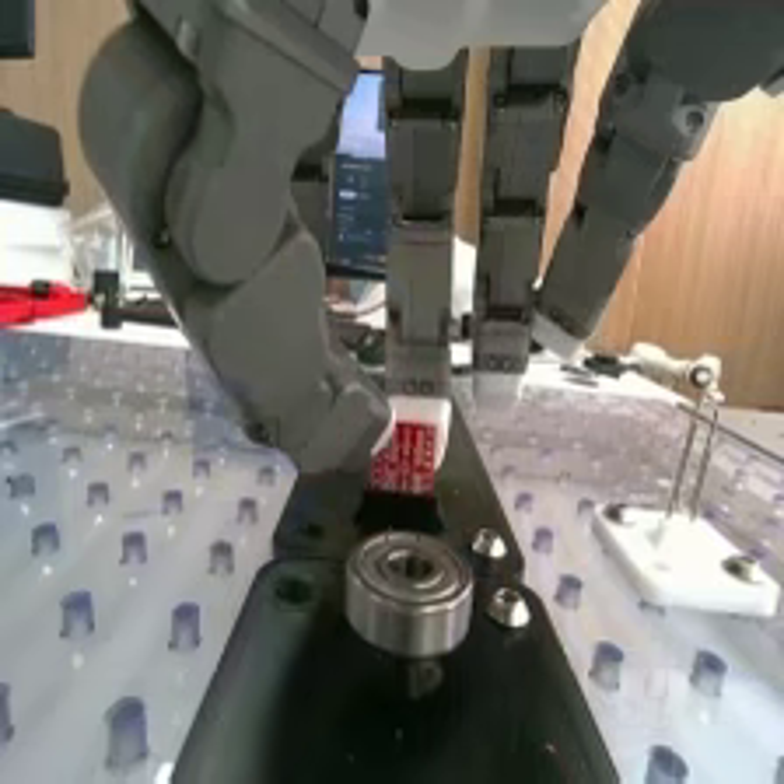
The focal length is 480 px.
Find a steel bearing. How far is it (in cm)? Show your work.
Location: (407, 596)
Edge pixels: (348, 588), (470, 601)
Size in the image = √((470 − 348)² + (601 − 588)²) = 123 px
True size ≈ 2.2 cm
Distance = focal length × true size ÷ size in the image = 480 × 2.2 ÷ 123 = 8.6 cm
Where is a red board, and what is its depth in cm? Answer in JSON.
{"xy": [404, 460], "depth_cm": 14.9}
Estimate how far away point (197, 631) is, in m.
0.107
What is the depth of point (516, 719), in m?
0.083
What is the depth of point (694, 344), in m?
2.676
